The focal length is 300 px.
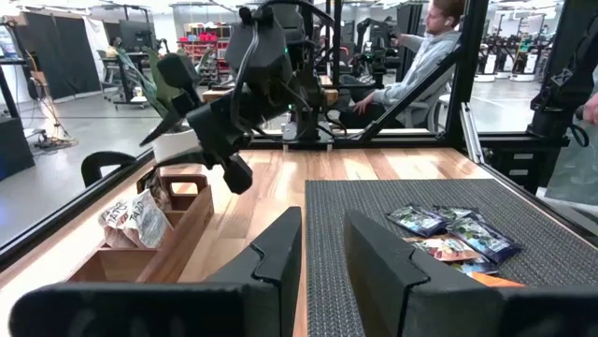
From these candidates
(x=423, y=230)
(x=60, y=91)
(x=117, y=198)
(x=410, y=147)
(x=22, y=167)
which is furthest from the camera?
(x=60, y=91)

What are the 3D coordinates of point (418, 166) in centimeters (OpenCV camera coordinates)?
(24.5, -1.1, 63.5)

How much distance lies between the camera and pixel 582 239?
1.280 feet

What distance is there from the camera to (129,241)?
32.2 cm

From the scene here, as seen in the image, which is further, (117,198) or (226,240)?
(117,198)

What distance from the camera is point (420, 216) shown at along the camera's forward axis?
1.460ft

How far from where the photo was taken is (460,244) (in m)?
0.379

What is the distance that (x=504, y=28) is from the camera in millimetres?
4034

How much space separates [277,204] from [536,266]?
0.352m

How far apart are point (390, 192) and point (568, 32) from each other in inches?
24.63

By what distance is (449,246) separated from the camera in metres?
0.374

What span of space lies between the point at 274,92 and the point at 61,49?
4.902 metres

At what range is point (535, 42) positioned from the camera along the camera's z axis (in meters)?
3.962

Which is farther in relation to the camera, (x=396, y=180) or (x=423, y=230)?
(x=396, y=180)

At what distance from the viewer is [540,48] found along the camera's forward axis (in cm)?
393.1

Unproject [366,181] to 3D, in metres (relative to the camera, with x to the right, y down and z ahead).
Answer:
(0.124, 0.018, 0.574)

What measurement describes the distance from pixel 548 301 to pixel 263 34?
0.324 m

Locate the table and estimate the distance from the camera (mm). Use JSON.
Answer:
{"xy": [271, 167], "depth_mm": 652}
